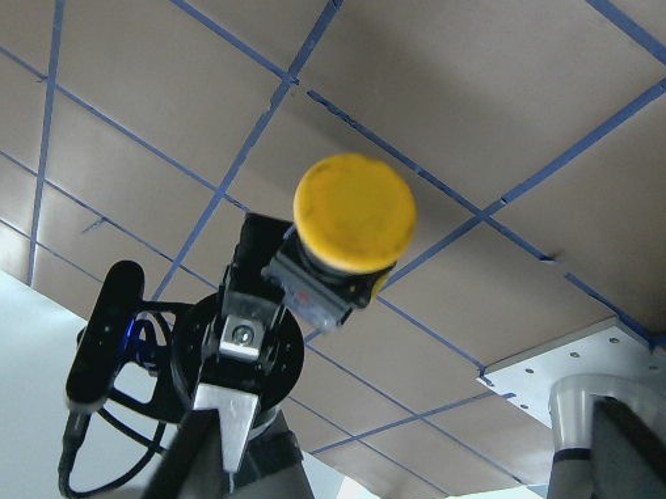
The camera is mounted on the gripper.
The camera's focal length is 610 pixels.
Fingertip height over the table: 359 millimeters.
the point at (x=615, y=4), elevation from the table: 0 millimeters.
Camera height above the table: 423 millimeters.
